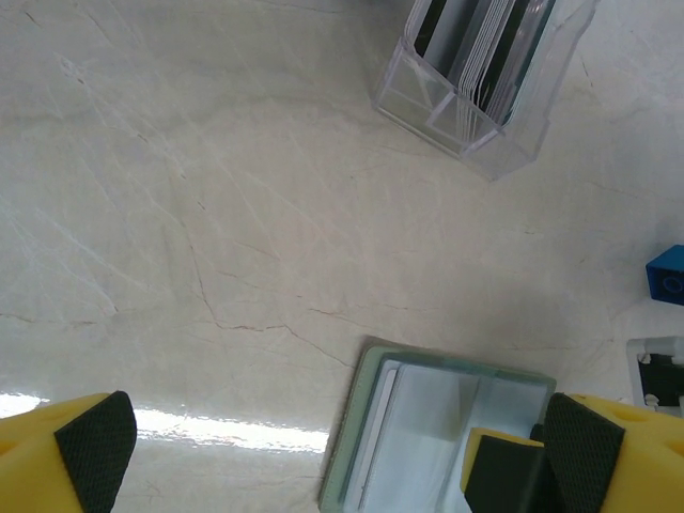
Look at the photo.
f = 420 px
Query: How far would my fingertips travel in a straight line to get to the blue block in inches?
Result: approx. 13.2 in
